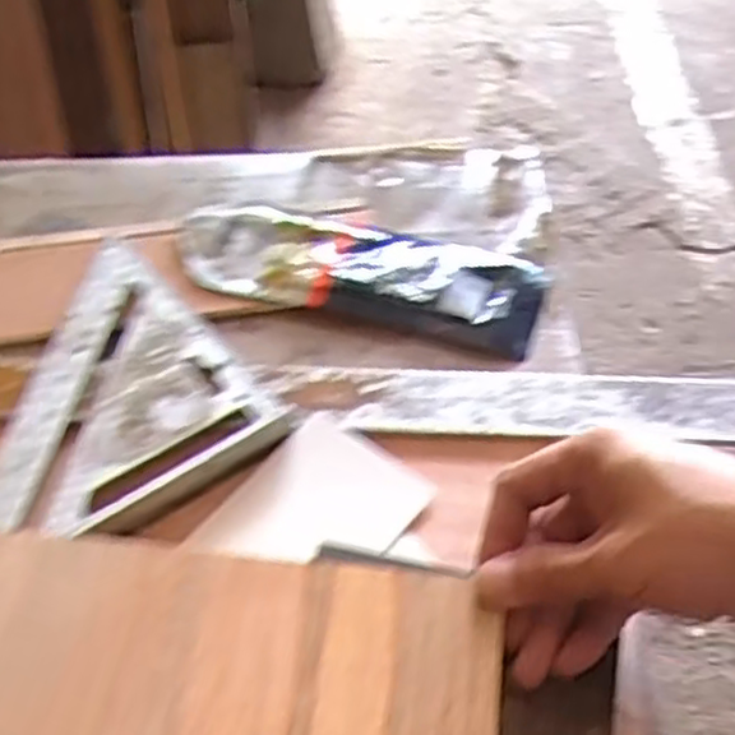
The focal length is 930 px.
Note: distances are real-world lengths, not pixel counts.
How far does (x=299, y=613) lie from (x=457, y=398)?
0.470ft

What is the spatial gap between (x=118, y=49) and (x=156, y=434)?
1.097 metres

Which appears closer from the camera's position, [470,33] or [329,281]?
[329,281]

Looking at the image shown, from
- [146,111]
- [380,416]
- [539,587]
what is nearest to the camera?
[539,587]

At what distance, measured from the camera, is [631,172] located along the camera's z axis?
5.945 feet

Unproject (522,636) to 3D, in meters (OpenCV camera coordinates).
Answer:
(0.059, 0.102, 0.349)

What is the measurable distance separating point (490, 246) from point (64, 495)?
0.875ft

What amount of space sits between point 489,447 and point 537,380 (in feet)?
0.148

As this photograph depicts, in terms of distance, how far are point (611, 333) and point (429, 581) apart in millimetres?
1252

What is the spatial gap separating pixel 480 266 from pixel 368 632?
24.1cm

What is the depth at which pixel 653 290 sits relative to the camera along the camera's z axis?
162.2cm

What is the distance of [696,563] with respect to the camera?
0.303m

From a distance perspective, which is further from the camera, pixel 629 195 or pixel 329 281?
pixel 629 195

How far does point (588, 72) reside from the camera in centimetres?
207.2

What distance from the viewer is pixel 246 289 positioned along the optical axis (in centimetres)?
51.1

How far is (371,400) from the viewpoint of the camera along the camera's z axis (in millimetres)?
450

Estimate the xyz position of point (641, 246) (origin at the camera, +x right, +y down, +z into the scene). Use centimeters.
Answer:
(49.7, -21.9, 168.7)

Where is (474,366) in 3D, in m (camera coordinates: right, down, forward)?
(0.054, 0.000, 0.473)

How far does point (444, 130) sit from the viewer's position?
2.002 metres

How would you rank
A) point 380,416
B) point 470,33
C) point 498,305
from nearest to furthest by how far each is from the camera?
1. point 380,416
2. point 498,305
3. point 470,33

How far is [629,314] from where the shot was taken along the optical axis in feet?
5.165

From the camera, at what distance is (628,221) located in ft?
5.628

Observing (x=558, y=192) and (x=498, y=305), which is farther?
(x=558, y=192)
